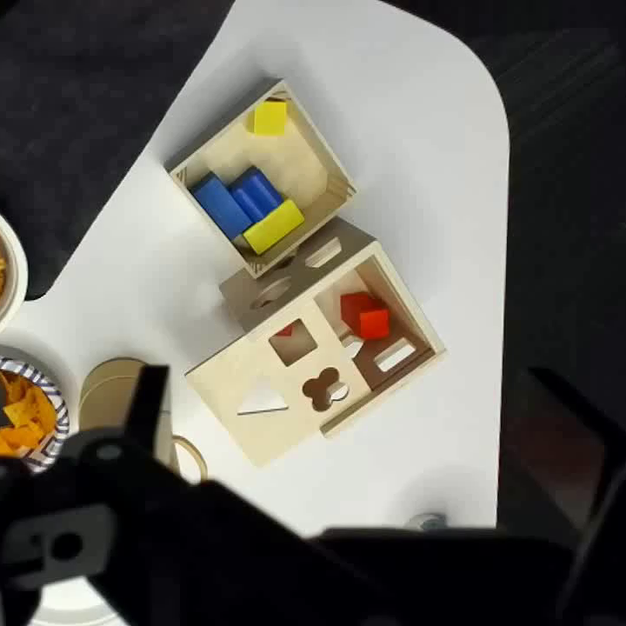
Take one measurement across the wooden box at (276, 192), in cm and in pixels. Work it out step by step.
Physical size ≈ 13.5 cm
Edge pixels: (225, 126), (310, 235)
Size in pixels = sqrt((310 - 225)^2 + (235 - 126)^2) = 138 px
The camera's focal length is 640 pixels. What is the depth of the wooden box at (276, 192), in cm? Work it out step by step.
Distance = focal length * physical size / size in pixels = 640 * 13.5 / 138 = 62.6 cm
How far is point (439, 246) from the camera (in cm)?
70.3
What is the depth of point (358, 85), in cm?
62.9
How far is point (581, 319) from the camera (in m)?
1.654
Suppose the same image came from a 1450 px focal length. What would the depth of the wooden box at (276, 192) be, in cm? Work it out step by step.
Distance = focal length * physical size / size in pixels = 1450 * 13.5 / 138 = 141.8 cm
